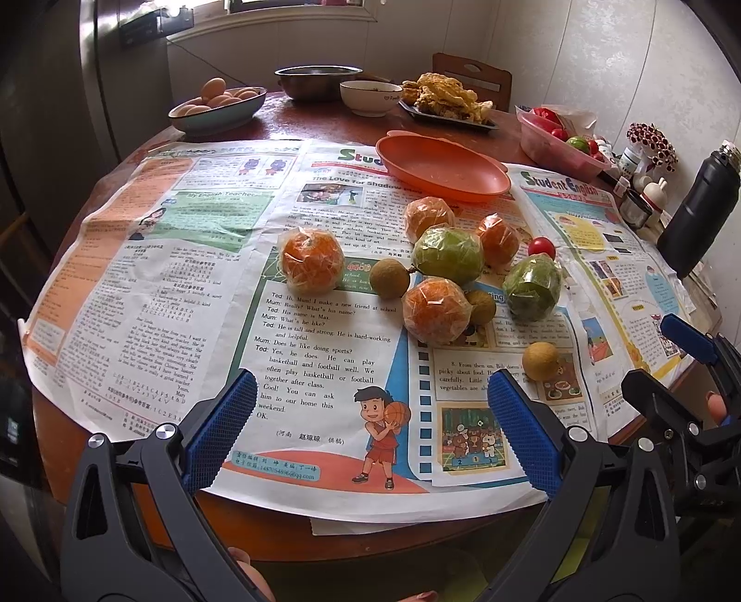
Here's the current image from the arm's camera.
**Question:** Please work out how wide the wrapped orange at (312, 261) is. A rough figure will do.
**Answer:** Around 43 millimeters, I'd say.

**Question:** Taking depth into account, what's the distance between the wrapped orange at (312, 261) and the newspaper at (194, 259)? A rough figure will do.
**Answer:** Just about 109 millimeters.

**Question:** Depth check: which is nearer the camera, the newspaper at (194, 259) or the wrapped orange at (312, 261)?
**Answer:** Pretty sure it's the wrapped orange.

